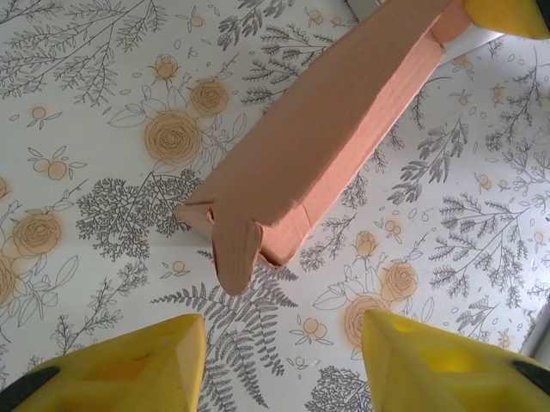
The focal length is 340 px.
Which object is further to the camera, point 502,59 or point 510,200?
point 502,59

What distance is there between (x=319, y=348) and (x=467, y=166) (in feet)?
0.646

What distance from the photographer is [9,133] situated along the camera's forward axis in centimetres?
21.8

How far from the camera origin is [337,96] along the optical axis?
13.2 centimetres

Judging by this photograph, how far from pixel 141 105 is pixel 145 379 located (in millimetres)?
220

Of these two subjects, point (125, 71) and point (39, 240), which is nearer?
point (39, 240)

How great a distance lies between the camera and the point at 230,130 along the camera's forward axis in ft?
0.818

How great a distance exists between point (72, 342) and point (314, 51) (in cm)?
27.4

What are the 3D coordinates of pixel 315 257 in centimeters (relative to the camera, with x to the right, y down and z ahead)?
(2.8, 3.7, 24.4)

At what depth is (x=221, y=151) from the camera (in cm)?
24.5

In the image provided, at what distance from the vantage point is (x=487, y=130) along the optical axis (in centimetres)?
29.8

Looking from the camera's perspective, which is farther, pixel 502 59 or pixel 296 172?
pixel 502 59

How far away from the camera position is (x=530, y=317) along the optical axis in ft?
0.890

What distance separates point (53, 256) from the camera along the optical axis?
0.210 metres

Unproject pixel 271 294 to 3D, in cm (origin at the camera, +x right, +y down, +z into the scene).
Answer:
(-0.4, 6.2, 23.3)

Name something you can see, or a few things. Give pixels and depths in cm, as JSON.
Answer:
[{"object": "box", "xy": [318, 146], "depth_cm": 11.8}]

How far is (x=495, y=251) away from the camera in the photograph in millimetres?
276
